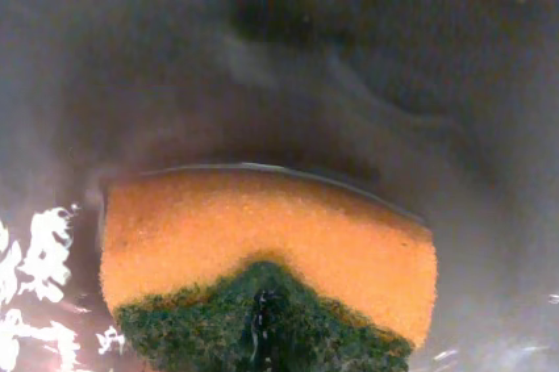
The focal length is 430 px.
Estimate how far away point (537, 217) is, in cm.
8.8
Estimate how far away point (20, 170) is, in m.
0.079
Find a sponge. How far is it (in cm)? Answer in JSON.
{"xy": [220, 235], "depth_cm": 7.1}
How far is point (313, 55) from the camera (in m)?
0.075
